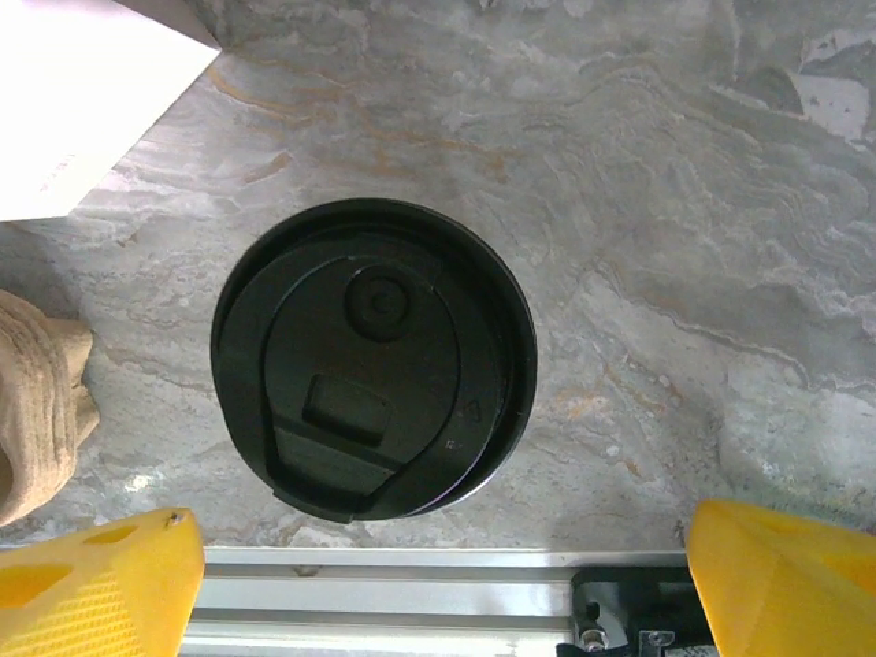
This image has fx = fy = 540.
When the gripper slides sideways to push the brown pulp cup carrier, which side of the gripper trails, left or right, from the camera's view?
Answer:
Right.
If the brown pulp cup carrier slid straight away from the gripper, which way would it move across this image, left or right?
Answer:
Left.
